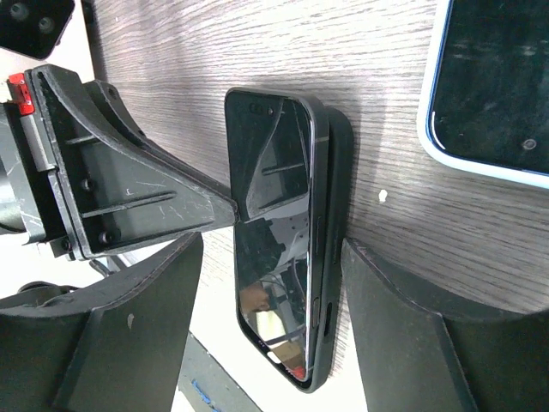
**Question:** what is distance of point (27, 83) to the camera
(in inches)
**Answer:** 6.4 in

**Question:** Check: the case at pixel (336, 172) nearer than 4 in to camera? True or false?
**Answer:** false

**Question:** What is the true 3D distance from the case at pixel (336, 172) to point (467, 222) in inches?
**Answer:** 1.9 in

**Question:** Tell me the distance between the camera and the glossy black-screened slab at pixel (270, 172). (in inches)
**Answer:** 5.9 in

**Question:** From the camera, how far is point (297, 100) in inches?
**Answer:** 4.9 in

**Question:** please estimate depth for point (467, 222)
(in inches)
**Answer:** 4.4 in

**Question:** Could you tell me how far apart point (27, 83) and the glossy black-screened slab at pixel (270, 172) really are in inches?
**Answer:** 5.0 in

